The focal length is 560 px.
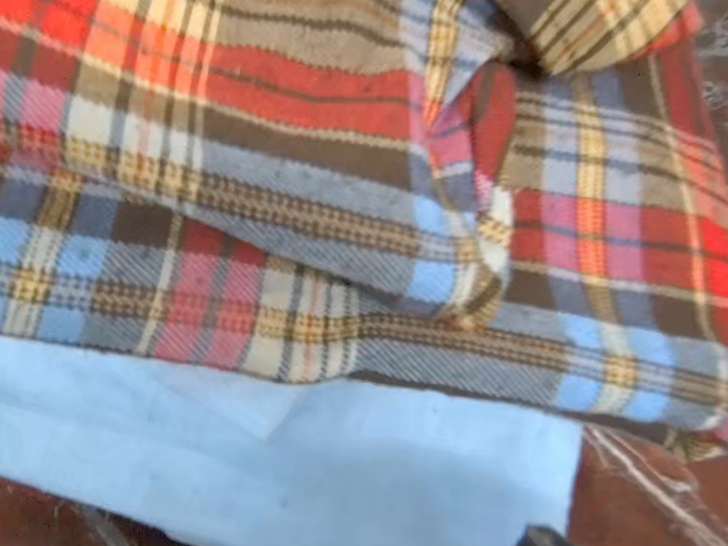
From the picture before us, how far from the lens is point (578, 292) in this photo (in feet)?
0.433

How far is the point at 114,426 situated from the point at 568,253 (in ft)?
0.342

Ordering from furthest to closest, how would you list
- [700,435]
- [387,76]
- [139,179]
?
[700,435]
[387,76]
[139,179]

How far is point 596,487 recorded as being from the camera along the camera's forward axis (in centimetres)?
16.8

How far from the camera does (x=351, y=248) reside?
102 mm

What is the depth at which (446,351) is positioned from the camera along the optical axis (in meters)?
0.118

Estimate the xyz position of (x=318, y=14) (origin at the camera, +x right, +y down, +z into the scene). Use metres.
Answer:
(-0.010, -0.050, 0.115)

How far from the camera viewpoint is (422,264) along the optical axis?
0.106m

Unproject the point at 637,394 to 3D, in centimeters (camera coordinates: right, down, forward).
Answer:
(5.1, 2.2, 12.7)

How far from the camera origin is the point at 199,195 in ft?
0.303

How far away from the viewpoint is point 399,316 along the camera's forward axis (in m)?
0.115

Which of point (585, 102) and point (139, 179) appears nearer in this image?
point (139, 179)

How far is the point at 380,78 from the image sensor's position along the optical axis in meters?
0.116

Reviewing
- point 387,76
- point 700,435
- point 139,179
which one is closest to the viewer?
point 139,179

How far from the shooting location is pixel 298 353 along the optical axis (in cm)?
10.7

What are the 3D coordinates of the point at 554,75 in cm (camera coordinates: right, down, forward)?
(4.3, -4.4, 14.4)

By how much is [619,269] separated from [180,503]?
0.350 ft

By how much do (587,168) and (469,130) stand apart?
32 millimetres

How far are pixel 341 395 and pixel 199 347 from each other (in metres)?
0.037

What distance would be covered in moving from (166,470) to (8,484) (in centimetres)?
5.7

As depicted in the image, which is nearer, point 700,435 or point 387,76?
point 387,76

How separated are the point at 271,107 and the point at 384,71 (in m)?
0.026

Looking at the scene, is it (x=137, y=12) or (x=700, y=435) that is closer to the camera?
(x=137, y=12)
